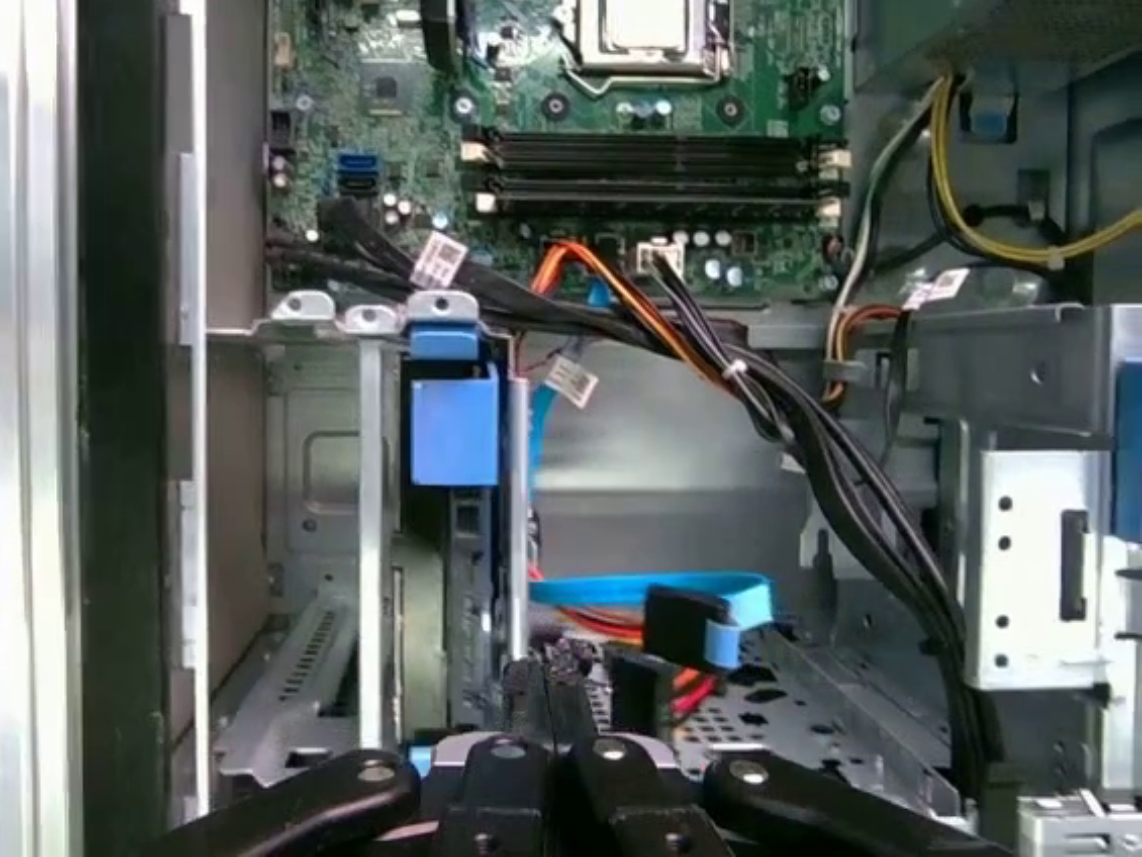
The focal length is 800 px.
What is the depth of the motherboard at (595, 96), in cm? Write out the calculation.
Actual size ≈ 24.5 cm
Endpoints: (271, 96), (843, 96)
Size in pixels = 843 − 271 = 572 px
Depth = focal length × actual size ÷ size in pixels = 800 × 24.5 ÷ 572 = 34.3 cm
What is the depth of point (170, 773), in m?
0.19
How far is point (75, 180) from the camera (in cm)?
17.8
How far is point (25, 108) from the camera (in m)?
0.35
